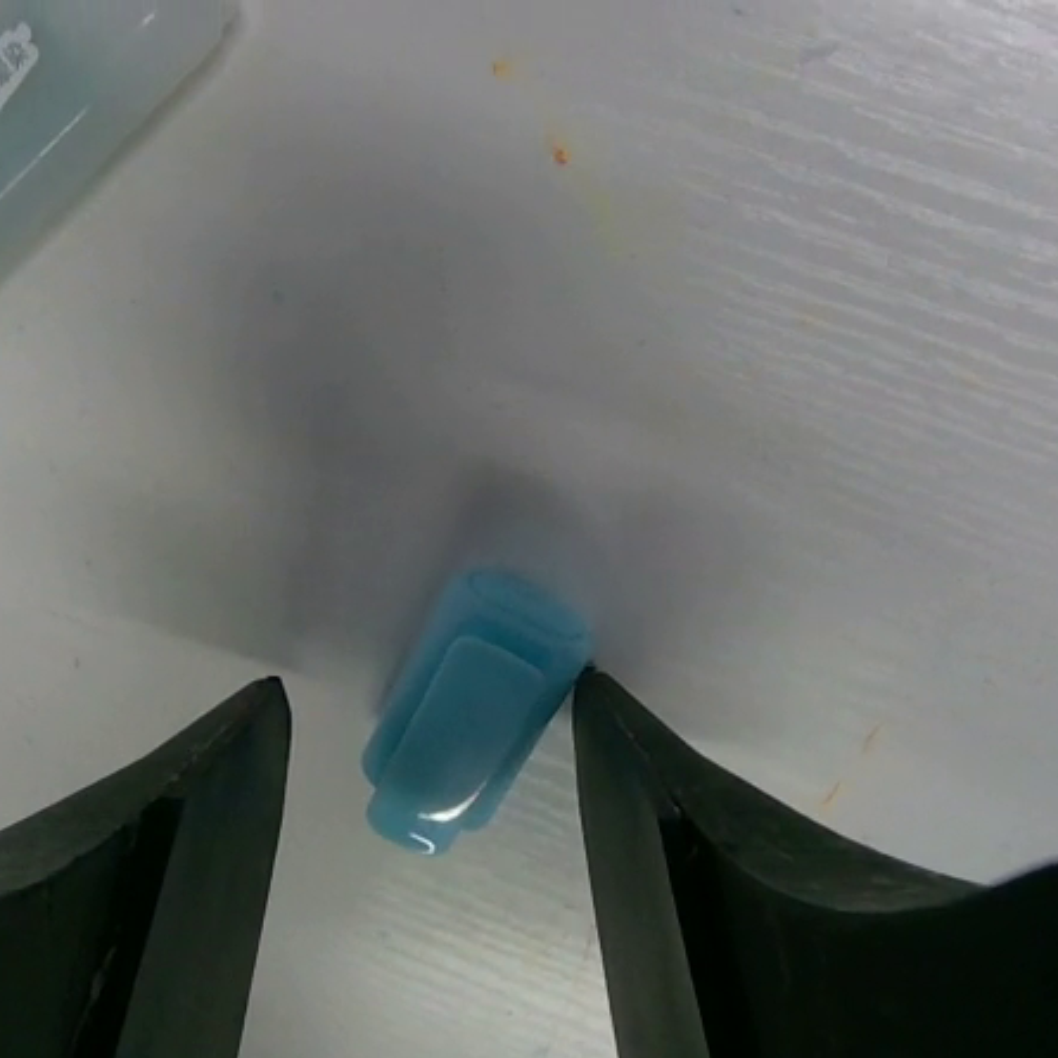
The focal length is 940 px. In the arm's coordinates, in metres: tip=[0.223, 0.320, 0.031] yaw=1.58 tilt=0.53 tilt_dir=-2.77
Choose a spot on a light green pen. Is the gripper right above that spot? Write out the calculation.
Light green pen: at (22, 93)
Spot straight below the gripper: (429, 697)
Gap right in the image ≈ -0.047 m
Gap up in the image ≈ 0.087 m
Image right, in the arm's axes = (cos(yaw), sin(yaw)) = (cos(1.58), sin(1.58)) = (-0.009, 1.000)
Image up, in the arm's axes = (-sin(yaw), cos(yaw)) = (-1.000, -0.009)
Move = gap right × image right + gap up × image up = -0.047 × (-0.009, 1.000) + 0.087 × (-1.000, -0.009) = (-0.087, -0.048) m
Target = tip + move = (0.223, 0.320) + (-0.087, -0.048) = (0.136, 0.272) m
Distance to move = √((-0.087)² + (-0.048)²) = 0.099 m
Lined up (within 0.02 m)? 0.099 ≥ 0.02, so no
